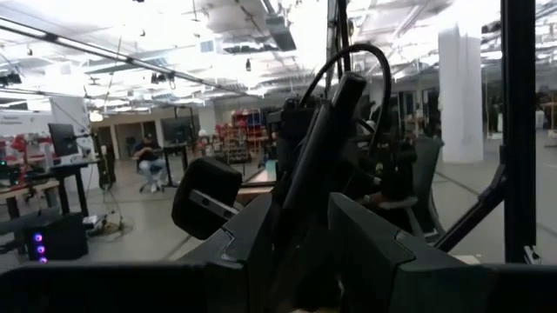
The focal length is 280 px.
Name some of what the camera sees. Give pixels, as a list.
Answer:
- black bar [315,161]

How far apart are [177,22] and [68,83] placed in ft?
7.194

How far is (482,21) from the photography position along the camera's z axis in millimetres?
4208

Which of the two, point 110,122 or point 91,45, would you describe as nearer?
point 91,45

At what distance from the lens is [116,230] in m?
3.597

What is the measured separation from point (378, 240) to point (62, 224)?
3.650 meters

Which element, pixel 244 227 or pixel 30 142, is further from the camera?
pixel 30 142

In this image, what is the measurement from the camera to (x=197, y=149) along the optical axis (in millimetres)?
5550

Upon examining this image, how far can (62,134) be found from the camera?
11.457 ft

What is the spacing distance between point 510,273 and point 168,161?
584.0cm

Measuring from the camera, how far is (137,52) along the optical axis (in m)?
4.802

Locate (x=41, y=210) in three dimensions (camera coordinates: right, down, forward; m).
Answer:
(-2.680, 0.584, 3.130)

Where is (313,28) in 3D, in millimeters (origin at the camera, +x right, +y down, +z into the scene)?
(562, -2191, 4709)

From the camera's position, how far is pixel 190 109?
5.431 metres

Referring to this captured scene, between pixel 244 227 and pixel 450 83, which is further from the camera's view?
pixel 450 83

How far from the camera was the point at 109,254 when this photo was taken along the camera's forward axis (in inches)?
117.01

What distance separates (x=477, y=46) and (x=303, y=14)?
2.703m

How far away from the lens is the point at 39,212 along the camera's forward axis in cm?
308.9
